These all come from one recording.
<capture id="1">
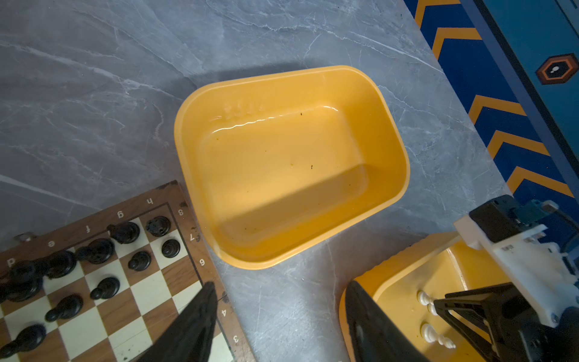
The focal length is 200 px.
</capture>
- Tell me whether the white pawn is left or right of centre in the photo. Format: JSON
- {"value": "right"}
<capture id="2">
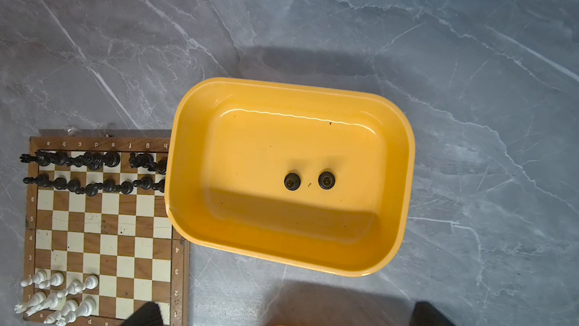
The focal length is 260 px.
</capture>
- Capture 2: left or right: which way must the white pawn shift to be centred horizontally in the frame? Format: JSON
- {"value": "right"}
